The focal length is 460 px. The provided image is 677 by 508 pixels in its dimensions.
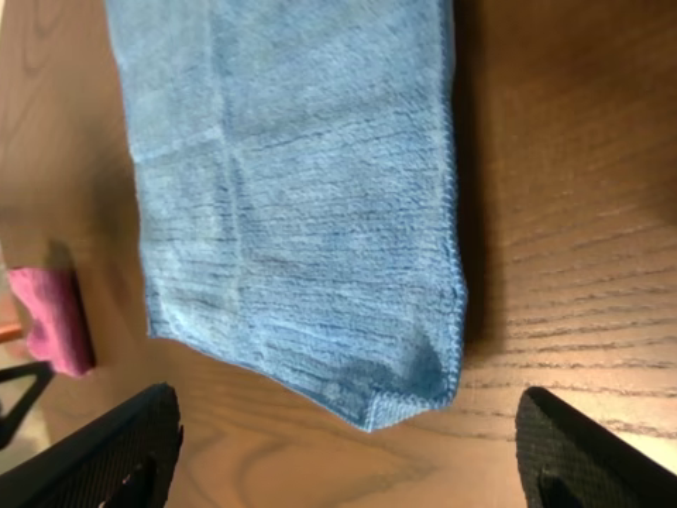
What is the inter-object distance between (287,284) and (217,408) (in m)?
0.145

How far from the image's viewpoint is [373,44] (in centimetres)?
17.3

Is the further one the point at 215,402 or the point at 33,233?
the point at 33,233

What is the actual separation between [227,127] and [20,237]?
676 millimetres

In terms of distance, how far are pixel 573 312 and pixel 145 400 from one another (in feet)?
0.395

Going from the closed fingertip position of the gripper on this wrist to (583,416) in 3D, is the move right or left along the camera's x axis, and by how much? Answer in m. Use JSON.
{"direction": "right", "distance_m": 0.041}

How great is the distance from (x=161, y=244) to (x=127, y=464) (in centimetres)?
28.9

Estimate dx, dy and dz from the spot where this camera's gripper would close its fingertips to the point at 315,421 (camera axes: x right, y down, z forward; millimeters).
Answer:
(-13, 55, 150)

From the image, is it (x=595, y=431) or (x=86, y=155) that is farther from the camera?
(x=86, y=155)

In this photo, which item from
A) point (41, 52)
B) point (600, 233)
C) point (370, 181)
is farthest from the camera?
point (41, 52)

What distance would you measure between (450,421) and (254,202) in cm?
14.7

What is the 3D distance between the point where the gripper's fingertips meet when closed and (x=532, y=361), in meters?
0.084

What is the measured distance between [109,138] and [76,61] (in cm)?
9.0

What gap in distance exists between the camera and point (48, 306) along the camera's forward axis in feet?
1.768

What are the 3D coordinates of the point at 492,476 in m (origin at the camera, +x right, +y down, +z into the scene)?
(0.058, 0.083, 0.170)

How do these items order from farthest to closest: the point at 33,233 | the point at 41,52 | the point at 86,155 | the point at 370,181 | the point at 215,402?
the point at 33,233 → the point at 41,52 → the point at 86,155 → the point at 215,402 → the point at 370,181

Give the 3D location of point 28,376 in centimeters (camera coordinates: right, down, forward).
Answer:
(-25.8, 10.2, 38.2)

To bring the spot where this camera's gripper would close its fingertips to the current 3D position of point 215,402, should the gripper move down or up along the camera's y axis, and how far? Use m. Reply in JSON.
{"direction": "down", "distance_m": 0.073}

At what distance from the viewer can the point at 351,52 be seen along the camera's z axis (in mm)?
182

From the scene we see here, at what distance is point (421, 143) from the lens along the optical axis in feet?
0.541

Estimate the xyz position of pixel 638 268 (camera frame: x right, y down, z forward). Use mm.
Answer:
(82, 4, 124)

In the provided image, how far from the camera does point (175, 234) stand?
1.066ft

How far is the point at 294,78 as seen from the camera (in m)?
0.208

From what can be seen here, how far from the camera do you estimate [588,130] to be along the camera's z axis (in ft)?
0.414

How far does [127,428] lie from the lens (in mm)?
74

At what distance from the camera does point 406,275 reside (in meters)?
0.181
